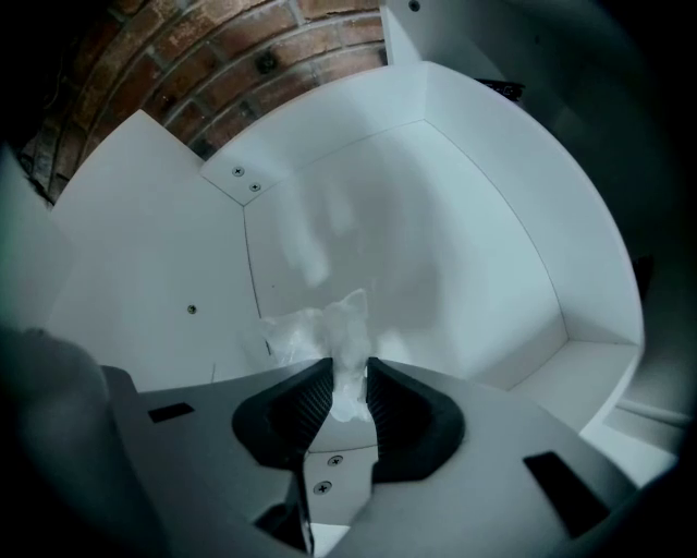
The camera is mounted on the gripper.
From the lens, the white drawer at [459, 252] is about 0.13 m away.
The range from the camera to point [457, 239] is 0.13 m.
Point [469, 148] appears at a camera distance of 0.12 m.
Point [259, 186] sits 0.19 m from the camera.
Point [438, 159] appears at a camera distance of 0.14 m.
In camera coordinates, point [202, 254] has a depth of 0.13 m.
